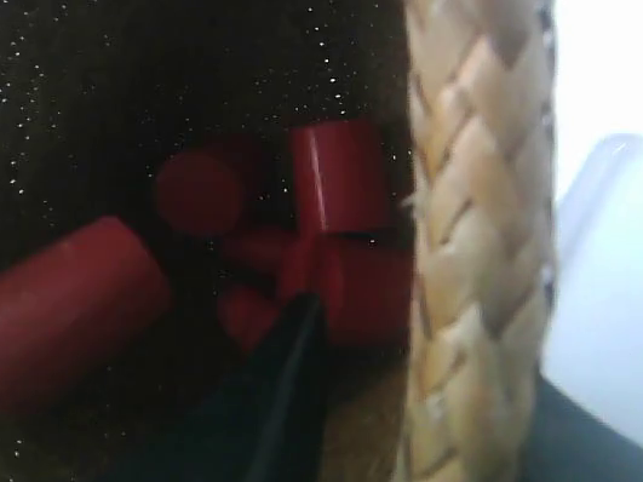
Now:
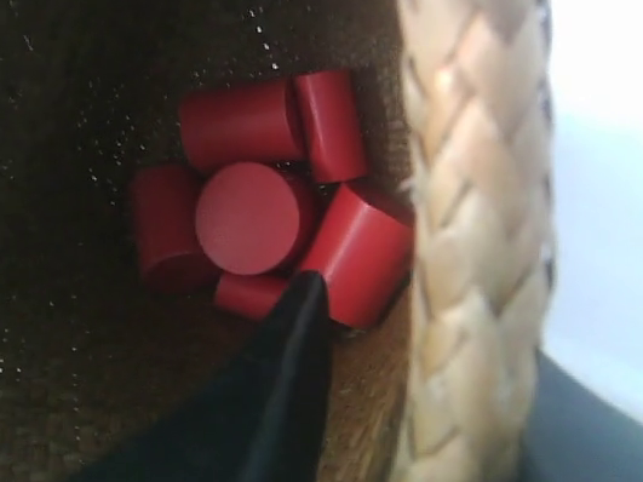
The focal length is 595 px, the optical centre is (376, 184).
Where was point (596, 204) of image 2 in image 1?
out of view
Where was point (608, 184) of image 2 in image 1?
out of view
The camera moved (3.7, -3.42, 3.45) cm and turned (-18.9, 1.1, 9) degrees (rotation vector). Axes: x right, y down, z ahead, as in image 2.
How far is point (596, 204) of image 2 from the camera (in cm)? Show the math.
Match in image 1: out of view, so can't triangulate
Depth ≈ 31.6 cm
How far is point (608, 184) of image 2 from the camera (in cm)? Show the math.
Match in image 1: out of view, so can't triangulate
Depth ≈ 31.7 cm
